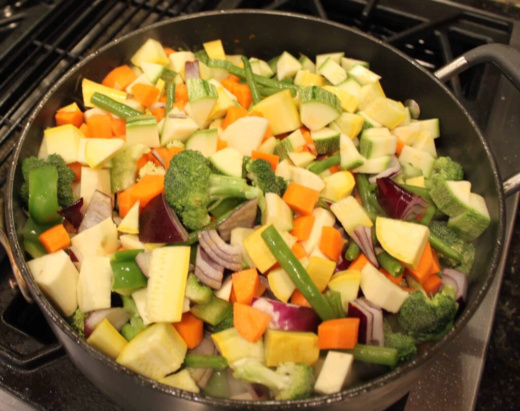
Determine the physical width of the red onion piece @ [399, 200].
21 millimeters

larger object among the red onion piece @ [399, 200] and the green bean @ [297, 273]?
The green bean

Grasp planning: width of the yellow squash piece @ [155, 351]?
38 millimeters

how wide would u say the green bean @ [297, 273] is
10 millimeters

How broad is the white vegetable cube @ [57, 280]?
25 millimeters

